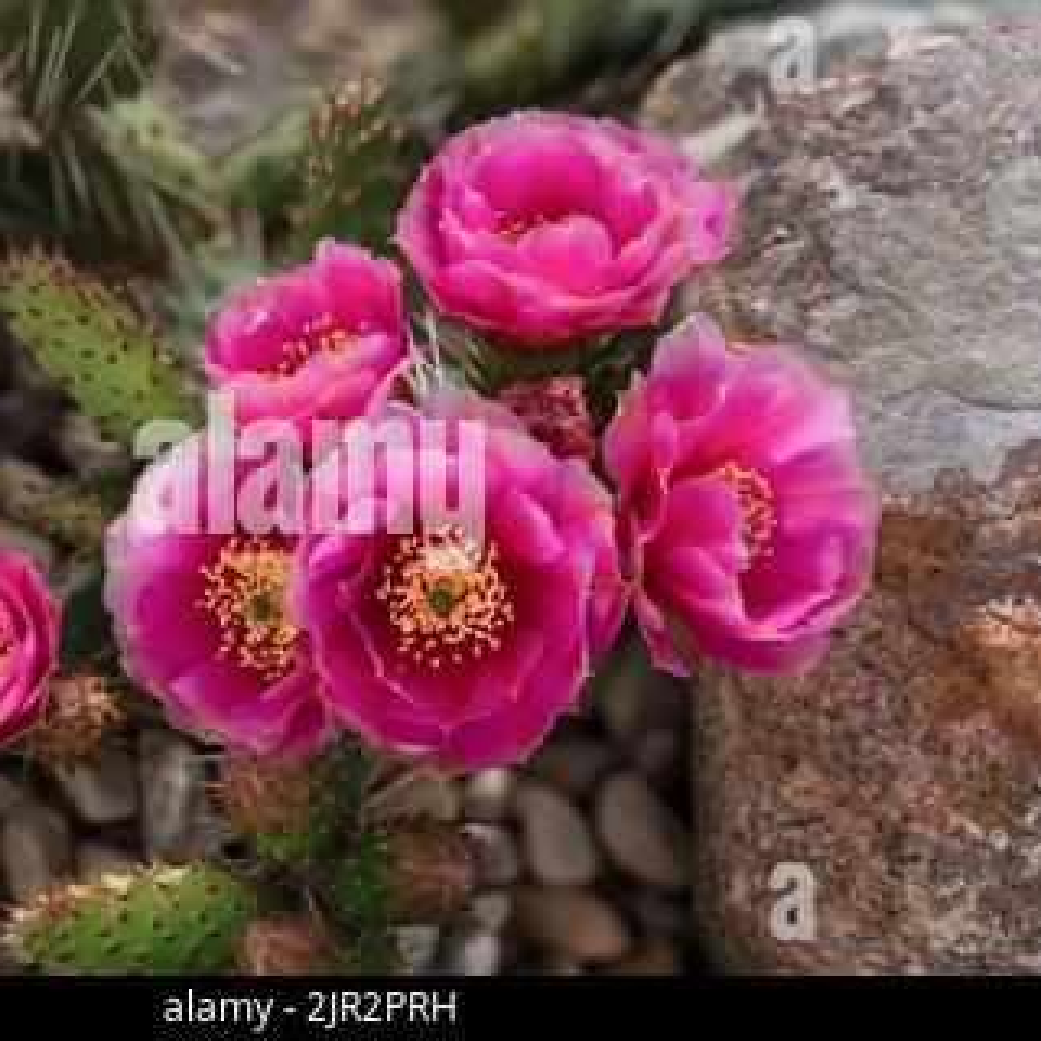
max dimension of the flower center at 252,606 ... 0.027 metres
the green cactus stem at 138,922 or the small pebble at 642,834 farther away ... the small pebble
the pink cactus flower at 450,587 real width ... 0.069 metres
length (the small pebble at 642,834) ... 0.031 metres
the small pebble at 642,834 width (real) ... 0.018 metres
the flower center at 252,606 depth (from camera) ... 0.683 metres
